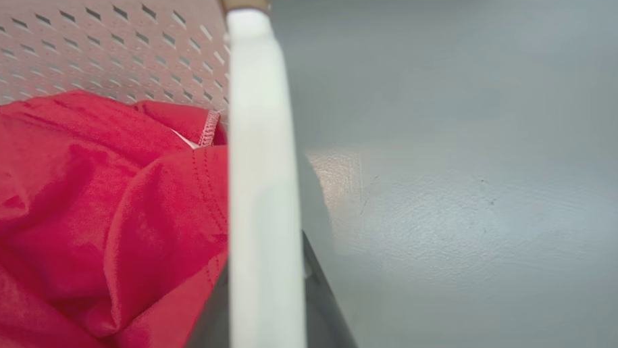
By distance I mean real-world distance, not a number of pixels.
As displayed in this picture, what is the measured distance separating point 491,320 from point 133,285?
0.19m

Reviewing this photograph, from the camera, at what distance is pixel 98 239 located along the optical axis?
0.15 m

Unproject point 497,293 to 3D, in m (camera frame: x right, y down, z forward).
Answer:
(0.105, 0.066, 0.183)

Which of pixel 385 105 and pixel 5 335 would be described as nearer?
pixel 5 335

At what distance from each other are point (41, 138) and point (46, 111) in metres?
0.02

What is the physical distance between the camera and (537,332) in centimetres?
17.6

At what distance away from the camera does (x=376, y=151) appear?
0.681ft

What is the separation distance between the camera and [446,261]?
191 millimetres

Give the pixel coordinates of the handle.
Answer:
(261, 161)

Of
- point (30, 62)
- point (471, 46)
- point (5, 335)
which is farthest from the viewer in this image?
point (471, 46)

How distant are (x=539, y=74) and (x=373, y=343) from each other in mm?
179

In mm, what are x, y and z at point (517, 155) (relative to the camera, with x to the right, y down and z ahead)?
(115, -10, 195)

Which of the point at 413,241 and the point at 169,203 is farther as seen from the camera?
the point at 413,241

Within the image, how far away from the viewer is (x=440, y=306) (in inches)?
7.36

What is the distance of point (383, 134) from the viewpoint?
0.21 meters

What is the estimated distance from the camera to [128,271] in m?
0.14

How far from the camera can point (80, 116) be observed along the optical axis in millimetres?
168

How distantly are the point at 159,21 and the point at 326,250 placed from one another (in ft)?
0.48
